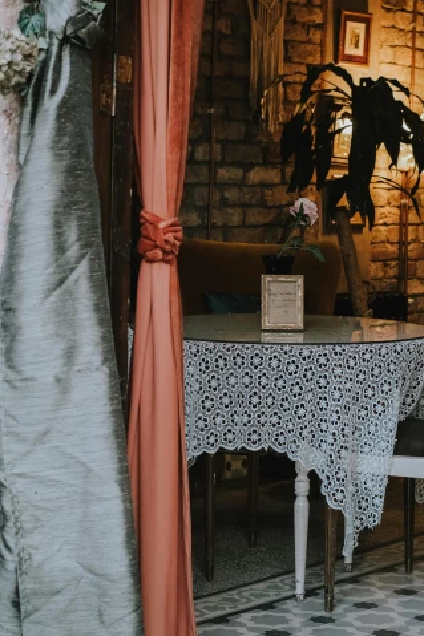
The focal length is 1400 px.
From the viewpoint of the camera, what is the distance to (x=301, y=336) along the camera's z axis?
4758mm

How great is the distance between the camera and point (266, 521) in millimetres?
5791

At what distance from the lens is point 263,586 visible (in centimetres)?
482

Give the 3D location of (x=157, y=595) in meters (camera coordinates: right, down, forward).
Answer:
(-0.14, 0.70, 3.56)

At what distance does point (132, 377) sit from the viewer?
11.9ft

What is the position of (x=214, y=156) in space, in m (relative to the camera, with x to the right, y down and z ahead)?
(0.01, -0.75, 6.43)

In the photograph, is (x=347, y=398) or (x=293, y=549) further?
(x=293, y=549)

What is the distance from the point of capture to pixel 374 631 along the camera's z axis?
4.31 meters

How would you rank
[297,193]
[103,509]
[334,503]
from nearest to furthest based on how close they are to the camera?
[103,509] → [334,503] → [297,193]

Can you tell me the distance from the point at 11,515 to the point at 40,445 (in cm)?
18

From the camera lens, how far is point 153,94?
3.57 m

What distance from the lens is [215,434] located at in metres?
4.63

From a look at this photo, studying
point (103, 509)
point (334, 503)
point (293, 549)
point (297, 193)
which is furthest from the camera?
point (297, 193)

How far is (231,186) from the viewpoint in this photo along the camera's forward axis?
656cm

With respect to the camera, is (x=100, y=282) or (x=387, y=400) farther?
(x=387, y=400)

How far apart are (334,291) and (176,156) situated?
3076 millimetres

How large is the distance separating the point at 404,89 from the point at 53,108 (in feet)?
11.1

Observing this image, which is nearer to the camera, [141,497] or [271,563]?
[141,497]

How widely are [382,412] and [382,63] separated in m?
3.42

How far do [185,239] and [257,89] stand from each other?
86cm

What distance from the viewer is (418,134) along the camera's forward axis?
6.48 m

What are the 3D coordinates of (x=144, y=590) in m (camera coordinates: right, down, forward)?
(-0.17, 0.68, 3.56)

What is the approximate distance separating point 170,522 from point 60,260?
75cm
